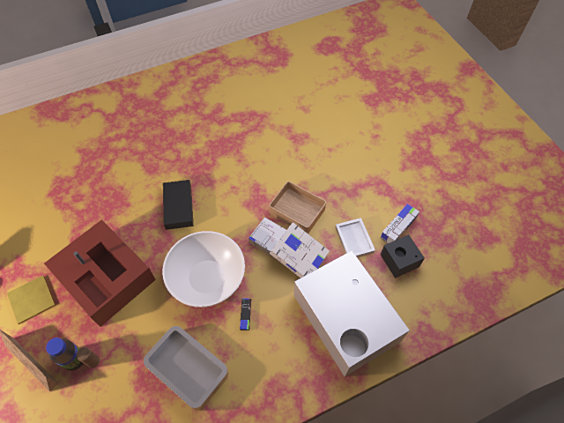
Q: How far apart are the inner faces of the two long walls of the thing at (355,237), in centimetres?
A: 4.9
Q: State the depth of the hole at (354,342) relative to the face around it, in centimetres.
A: 4.1
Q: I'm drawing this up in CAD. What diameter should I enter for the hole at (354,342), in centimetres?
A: 5.2
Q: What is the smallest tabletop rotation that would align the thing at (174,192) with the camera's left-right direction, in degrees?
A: 82
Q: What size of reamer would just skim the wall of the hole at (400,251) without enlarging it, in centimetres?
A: 2.3
